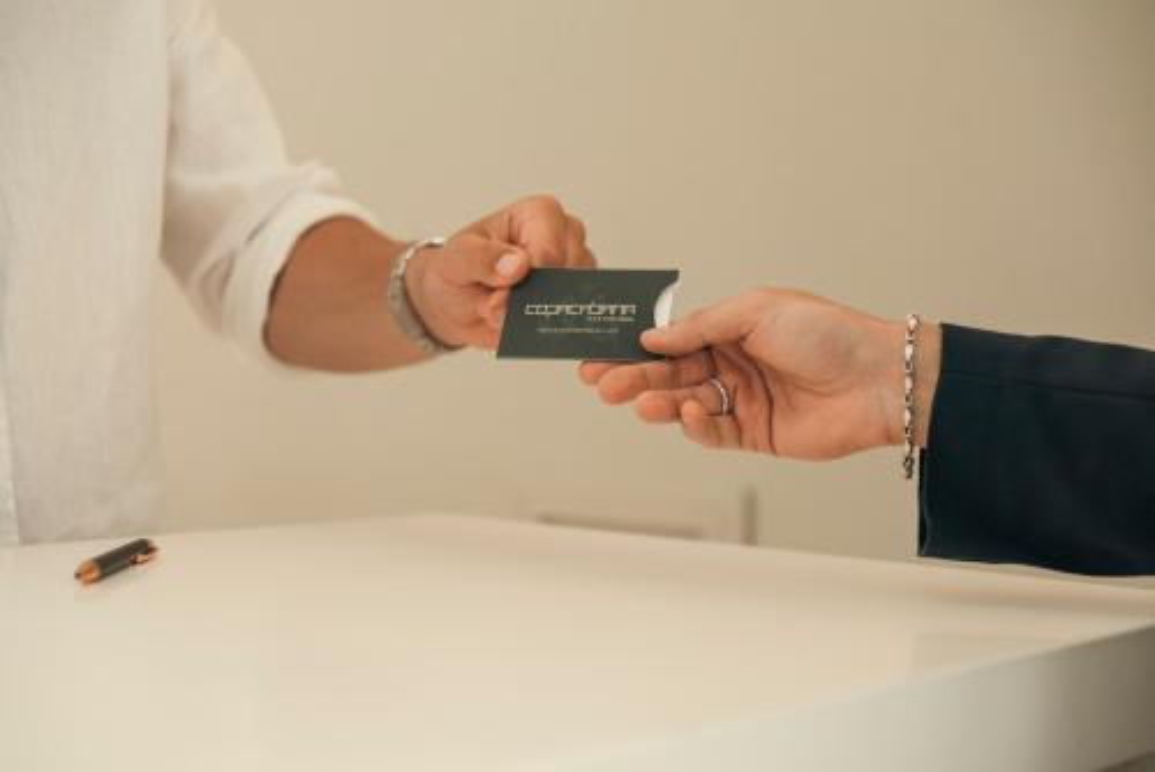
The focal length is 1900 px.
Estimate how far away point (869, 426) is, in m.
0.93
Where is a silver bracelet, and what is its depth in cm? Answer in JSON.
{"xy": [908, 394], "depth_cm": 90.3}
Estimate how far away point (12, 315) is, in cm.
107.1
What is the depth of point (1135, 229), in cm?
142.4
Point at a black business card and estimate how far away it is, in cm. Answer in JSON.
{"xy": [585, 313], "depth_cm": 95.3}
